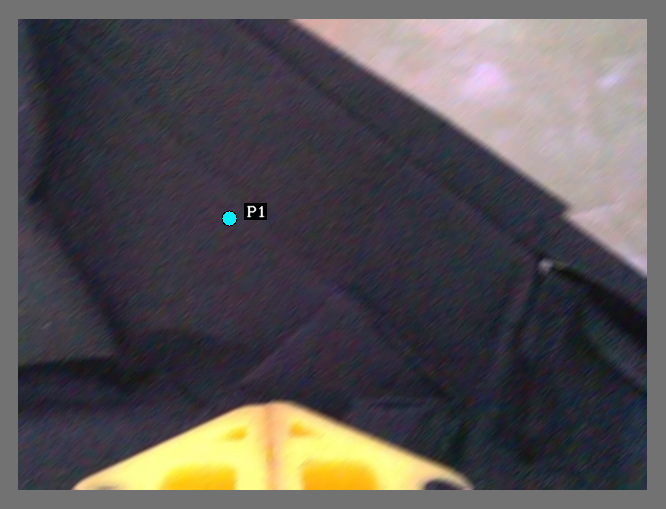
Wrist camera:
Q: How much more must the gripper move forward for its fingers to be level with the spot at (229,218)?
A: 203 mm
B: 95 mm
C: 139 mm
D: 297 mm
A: B
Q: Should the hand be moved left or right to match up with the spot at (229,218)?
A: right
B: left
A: B
